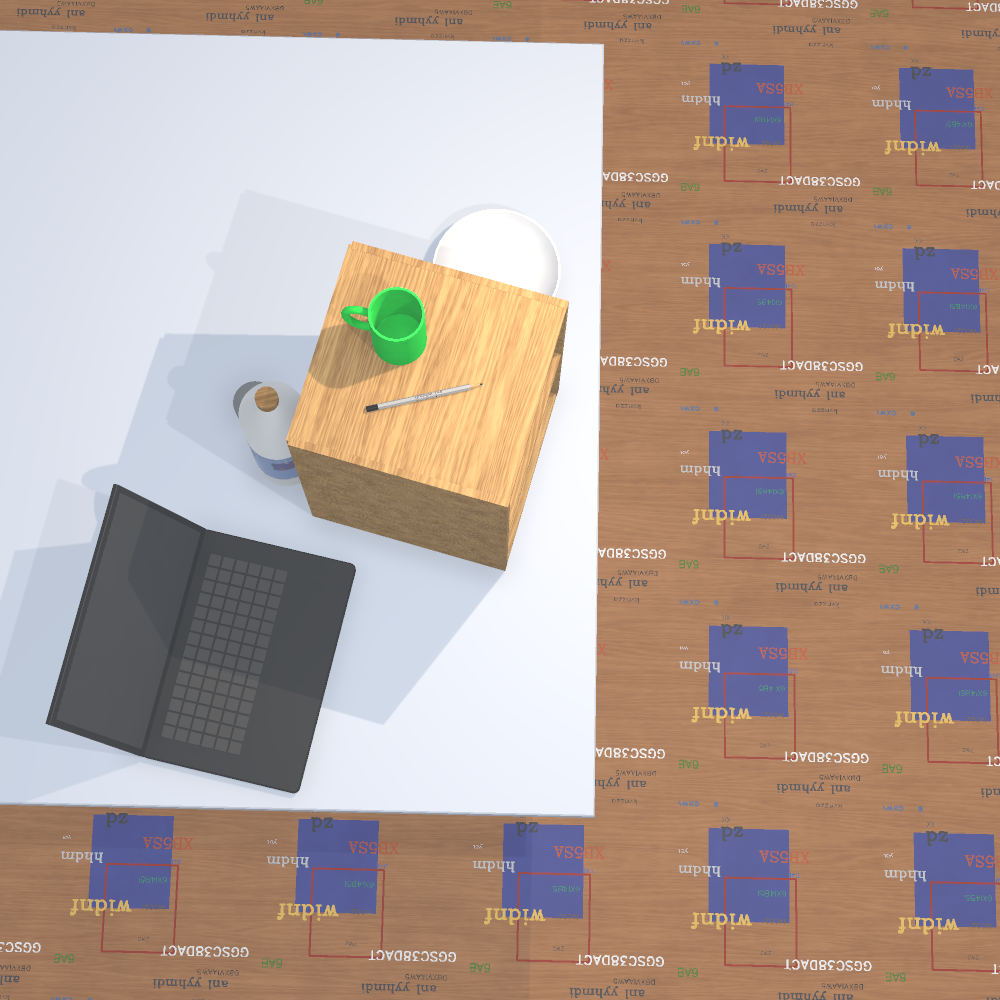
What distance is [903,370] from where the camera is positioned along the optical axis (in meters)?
3.889

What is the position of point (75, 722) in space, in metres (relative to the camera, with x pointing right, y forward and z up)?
(-0.558, 2.943, -0.292)

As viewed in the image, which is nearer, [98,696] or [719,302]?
[98,696]

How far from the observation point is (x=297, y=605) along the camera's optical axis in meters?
3.116

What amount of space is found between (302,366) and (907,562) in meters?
1.189

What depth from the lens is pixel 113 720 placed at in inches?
118.38

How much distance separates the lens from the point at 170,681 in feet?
10.141

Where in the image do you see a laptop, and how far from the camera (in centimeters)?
(201, 646), 310.1 centimeters

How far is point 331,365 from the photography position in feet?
9.117

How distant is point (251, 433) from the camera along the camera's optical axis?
2933mm

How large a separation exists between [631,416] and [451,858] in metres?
0.816

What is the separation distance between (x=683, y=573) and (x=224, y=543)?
0.972 m

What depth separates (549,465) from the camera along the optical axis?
10.415 ft

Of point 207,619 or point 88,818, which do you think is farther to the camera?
point 88,818

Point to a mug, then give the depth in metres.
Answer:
(393, 325), 2.786 metres

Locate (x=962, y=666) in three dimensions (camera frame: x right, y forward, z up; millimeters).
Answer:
(780, 3775, -281)

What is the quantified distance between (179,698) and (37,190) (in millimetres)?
780

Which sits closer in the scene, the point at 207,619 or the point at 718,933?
the point at 207,619

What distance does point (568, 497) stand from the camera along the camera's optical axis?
10.382ft
